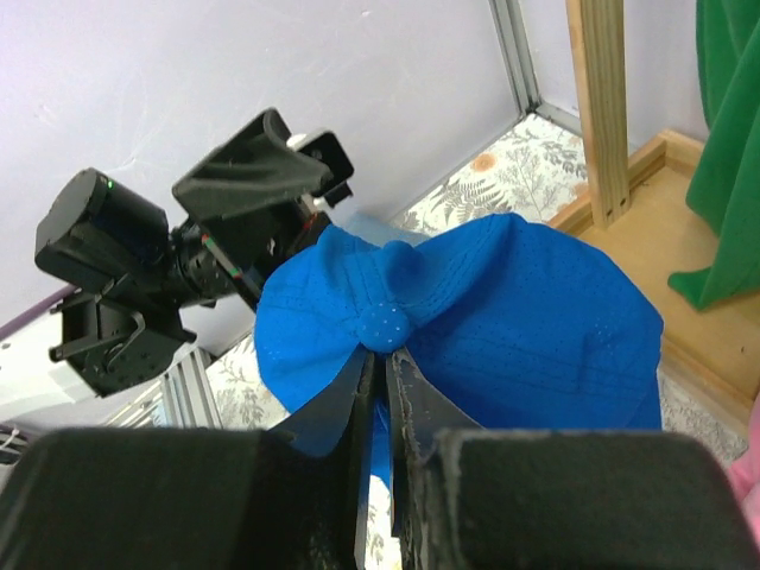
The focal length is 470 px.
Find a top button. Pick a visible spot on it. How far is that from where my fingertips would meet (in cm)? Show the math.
Where the fingertips would meet: pixel (382, 348), depth ≈ 14.9 cm
Top button: pixel (384, 327), depth ≈ 13.6 cm
Forward = object depth - fingertip depth = 13.6 - 14.9 = -1.3 cm
Right of the fingertips ≈ 0.1 cm
Down from the fingertips ≈ -0.8 cm
Straight-line distance = √(forward² + right² + down²) = √((-1.3)² + 0.1² + (-0.8)²) = 1.5 cm
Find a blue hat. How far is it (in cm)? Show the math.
Location: (518, 320)
Edges: (255, 321), (660, 321)
Apparent size = 660 - 255 = 405 px
Actual size ≈ 15.5 cm
Distance from the camera = focal length × actual size / apparent size = 470 × 15.5 / 405 = 18.0 cm
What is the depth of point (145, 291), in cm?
32.6
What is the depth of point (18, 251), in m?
0.594
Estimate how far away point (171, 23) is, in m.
0.521
